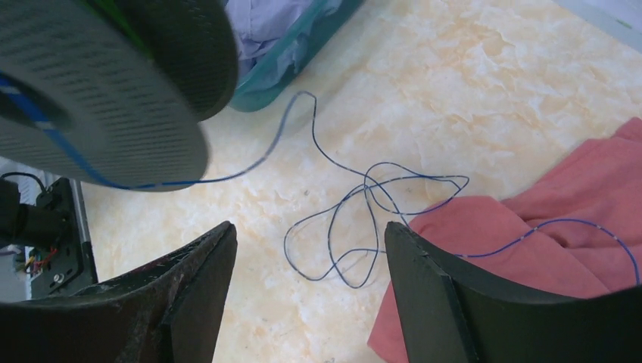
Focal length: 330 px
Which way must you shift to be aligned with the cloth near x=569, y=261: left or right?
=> right
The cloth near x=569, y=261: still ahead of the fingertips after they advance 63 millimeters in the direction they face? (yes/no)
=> no
